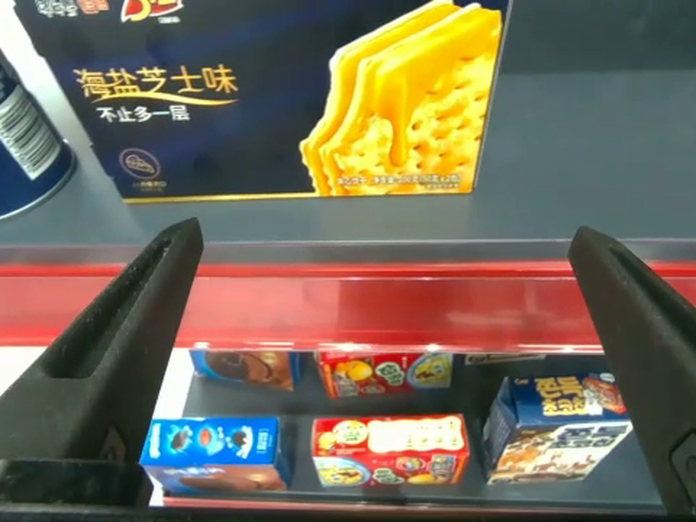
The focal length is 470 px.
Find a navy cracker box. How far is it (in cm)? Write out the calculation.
Position in the image: (247, 99)
Edge pixels: (70, 101), (489, 101)
Apparent size = 489 − 70 = 419 px
True size ≈ 16.5 cm
Distance from the camera = focal length × true size / apparent size = 470 × 16.5 / 419 = 18.5 cm
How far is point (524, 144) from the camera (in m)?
0.230
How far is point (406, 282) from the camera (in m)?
0.197
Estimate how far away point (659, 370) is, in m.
0.089
